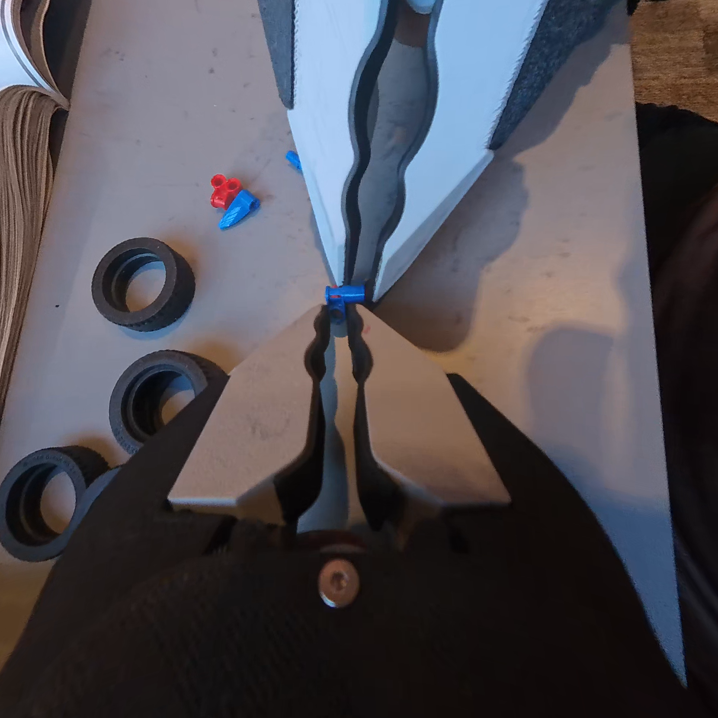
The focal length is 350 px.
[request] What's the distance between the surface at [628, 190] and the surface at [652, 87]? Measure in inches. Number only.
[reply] 45
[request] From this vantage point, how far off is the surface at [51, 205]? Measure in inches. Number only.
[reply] 7
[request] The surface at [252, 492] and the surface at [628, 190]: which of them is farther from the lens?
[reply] surface at [628, 190]
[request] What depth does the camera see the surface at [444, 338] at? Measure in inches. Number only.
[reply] 6
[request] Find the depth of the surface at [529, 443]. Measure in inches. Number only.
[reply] 3
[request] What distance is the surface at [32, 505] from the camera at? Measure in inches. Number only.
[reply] 6
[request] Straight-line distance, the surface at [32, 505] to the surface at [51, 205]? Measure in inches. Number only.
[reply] 6
